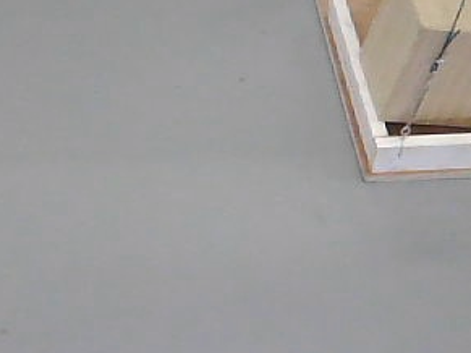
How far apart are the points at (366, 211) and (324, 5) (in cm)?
66.4
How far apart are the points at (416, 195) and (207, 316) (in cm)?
52.6
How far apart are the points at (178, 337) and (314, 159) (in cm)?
52.4
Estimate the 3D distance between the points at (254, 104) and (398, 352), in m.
0.677
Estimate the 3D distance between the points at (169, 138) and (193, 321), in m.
0.480
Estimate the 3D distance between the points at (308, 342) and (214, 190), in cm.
40.6
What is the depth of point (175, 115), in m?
1.835
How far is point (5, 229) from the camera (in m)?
1.622
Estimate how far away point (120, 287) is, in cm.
153.2
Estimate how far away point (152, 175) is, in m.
1.726
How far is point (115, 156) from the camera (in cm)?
175.7
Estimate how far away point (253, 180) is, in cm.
170.0
